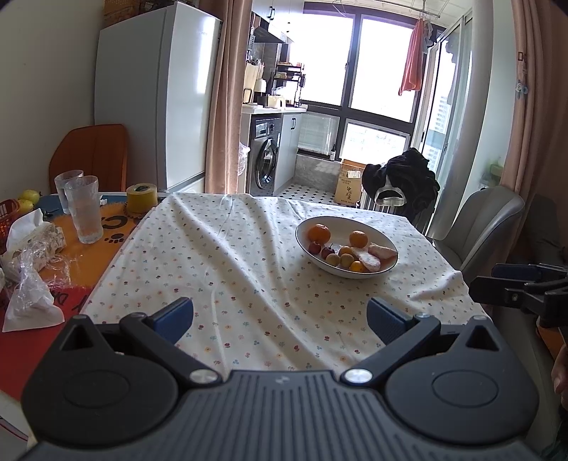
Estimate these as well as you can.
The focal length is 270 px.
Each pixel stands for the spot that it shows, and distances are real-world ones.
The distance of the spot at pixel (361, 81) from the spot at pixel (462, 165) is about 186 cm.
In this image, the depth of the spot at pixel (124, 172) is roughly 99 cm.
The camera sees the spot at pixel (171, 86) at a depth of 91 cm.
The depth gap between the spot at pixel (361, 81) and the farther spot at pixel (306, 149) is 59 cm.
The estimated depth of the spot at pixel (223, 173) from the camera is 143 cm.
The z-distance from the camera to the spot at pixel (281, 36) is 193 cm.
The spot at pixel (462, 165) sits 119 cm from the camera.
